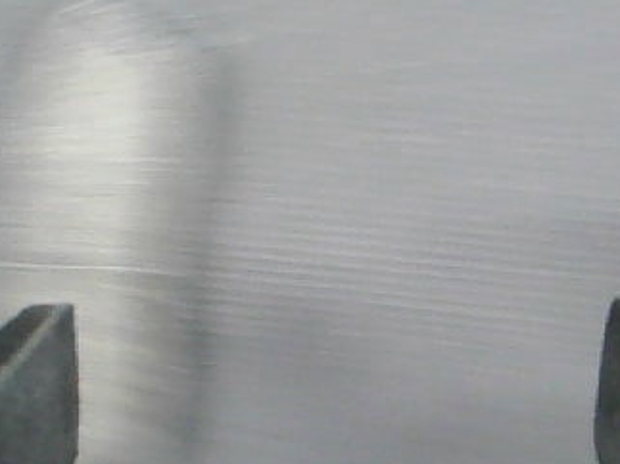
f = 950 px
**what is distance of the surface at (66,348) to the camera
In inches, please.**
about 4.7 inches

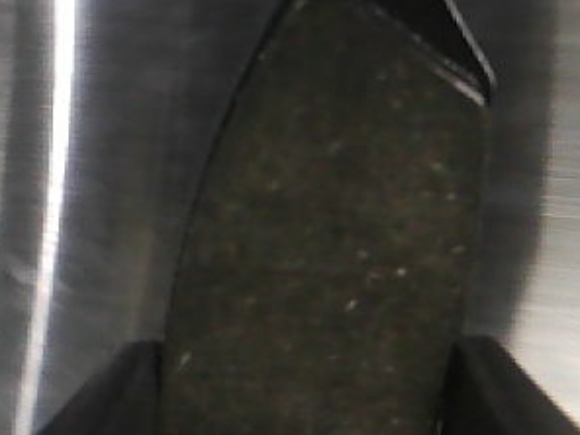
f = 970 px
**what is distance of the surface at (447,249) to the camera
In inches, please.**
about 4.5 inches

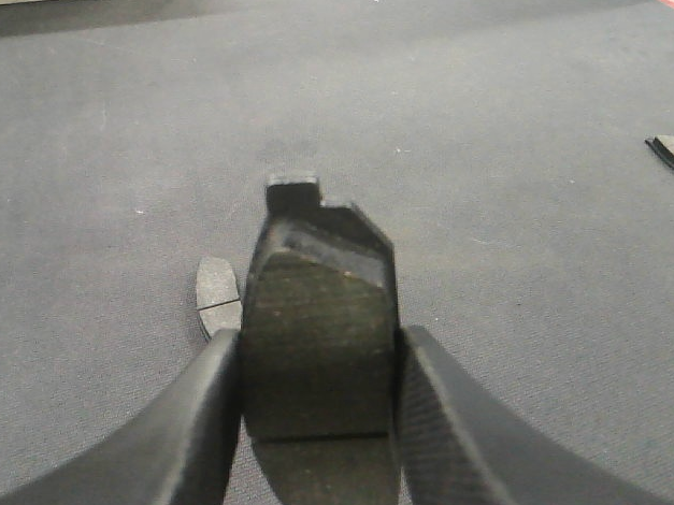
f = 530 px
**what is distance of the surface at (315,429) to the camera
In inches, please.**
about 4.7 inches

